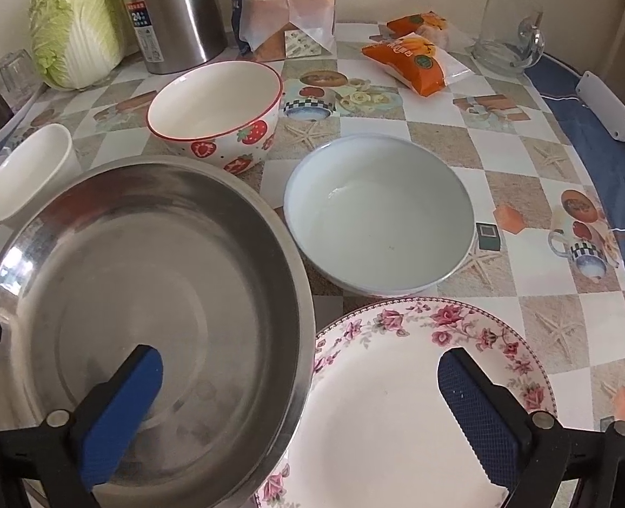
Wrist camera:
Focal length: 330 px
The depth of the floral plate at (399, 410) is 18 cm.
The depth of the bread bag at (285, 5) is 29 cm.
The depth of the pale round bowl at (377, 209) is 22 cm.
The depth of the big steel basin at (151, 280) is 20 cm.
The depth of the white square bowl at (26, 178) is 25 cm.
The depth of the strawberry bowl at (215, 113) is 30 cm.
